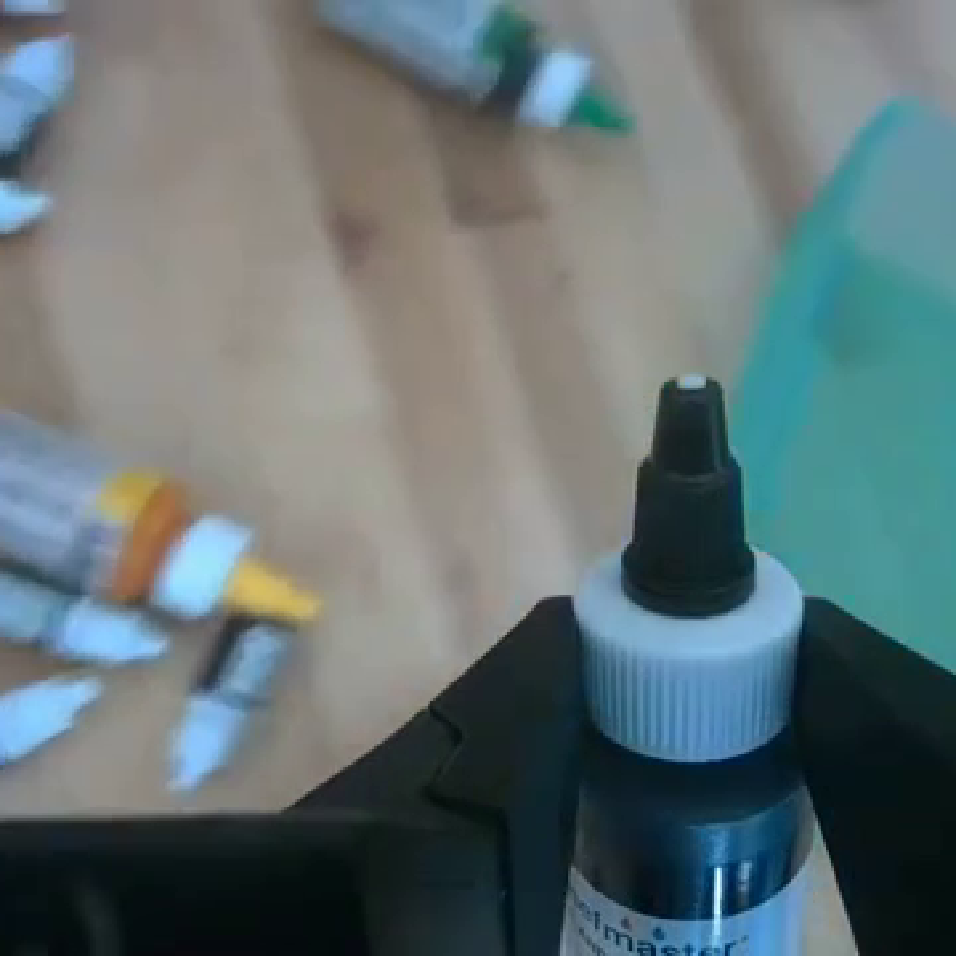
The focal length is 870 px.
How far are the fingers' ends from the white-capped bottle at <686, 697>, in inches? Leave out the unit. 0.7
